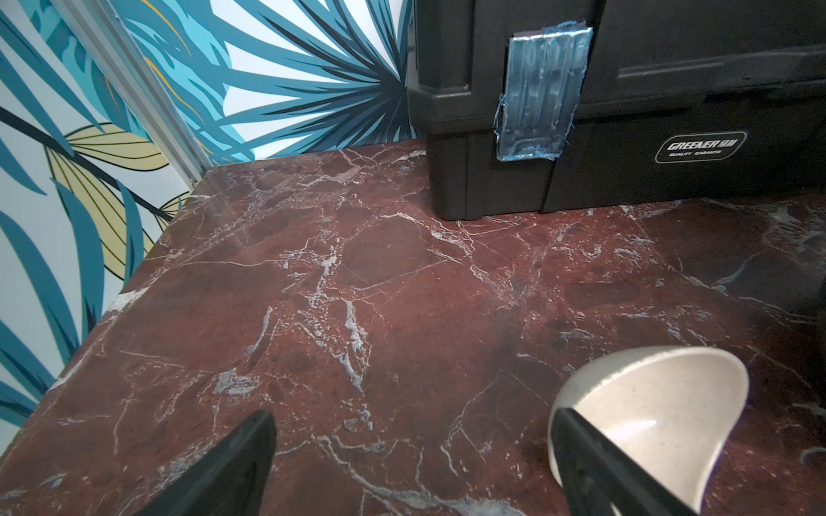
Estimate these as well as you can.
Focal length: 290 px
Compared with the jaws, is the bowl near column 661, row 402 on the left or the right?
Answer:
Right.
What's the remaining forward stroke to the bowl near column 661, row 402, in centimetres? Round it.
Answer:
Around 2 centimeters.
